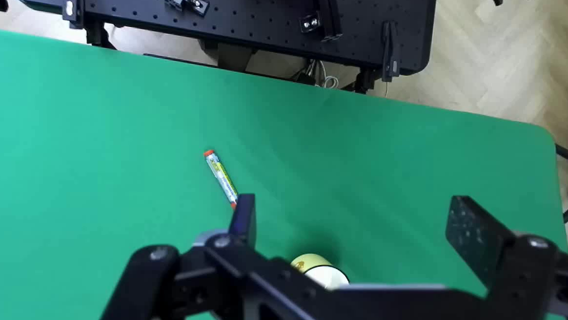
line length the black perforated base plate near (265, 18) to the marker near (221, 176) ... 26.9 centimetres
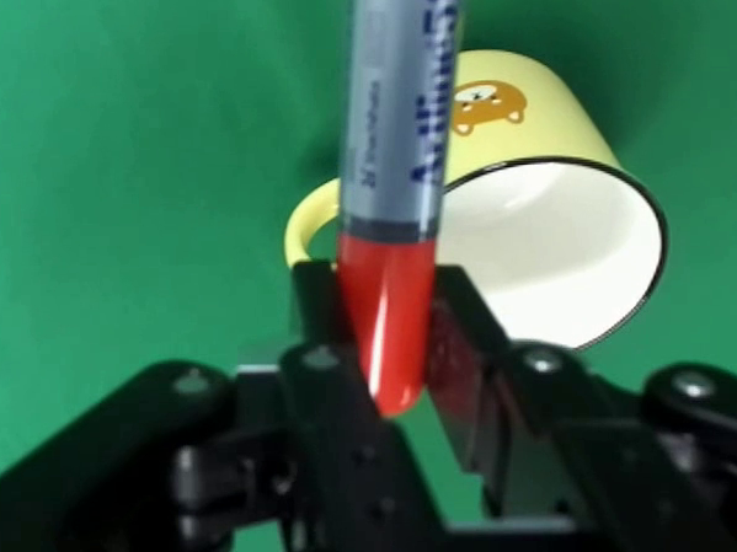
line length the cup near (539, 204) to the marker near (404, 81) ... 25.0 centimetres
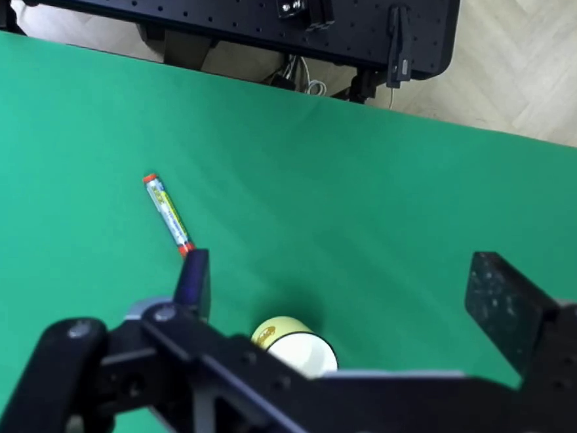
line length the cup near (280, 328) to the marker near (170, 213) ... 18.8 centimetres
